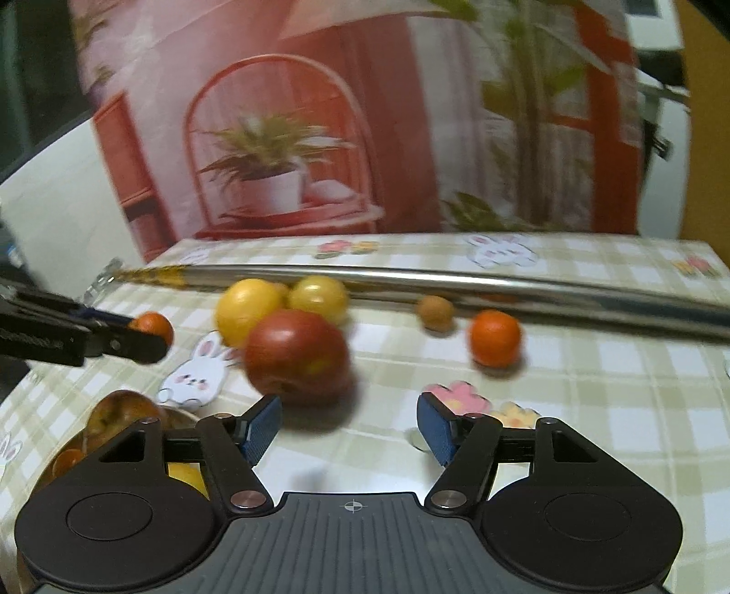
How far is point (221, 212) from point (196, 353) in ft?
1.881

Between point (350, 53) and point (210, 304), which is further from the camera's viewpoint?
point (350, 53)

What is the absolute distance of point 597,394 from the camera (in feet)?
0.603

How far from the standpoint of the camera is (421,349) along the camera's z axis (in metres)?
0.263

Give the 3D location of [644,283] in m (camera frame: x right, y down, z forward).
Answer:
(0.308, -0.039, 0.259)

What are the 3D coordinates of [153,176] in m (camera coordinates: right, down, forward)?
(-0.537, -0.390, 0.757)

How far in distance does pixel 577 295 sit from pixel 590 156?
43.8 centimetres

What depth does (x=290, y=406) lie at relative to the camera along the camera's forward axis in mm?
245

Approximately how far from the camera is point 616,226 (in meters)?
0.506

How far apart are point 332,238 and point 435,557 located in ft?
1.584

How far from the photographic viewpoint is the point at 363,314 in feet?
1.034

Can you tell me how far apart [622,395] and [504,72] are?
54.6 centimetres

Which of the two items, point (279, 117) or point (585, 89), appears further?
point (279, 117)

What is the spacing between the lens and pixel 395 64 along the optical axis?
47.9cm

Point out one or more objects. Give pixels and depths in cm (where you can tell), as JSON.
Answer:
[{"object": "red apple", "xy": [297, 357], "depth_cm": 20.9}, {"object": "bowl", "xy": [178, 418]}, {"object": "small brown fruit", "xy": [436, 312], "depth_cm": 26.8}]

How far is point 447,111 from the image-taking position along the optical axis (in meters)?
0.511

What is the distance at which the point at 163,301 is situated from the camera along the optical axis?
17.59 inches

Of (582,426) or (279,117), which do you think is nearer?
(582,426)
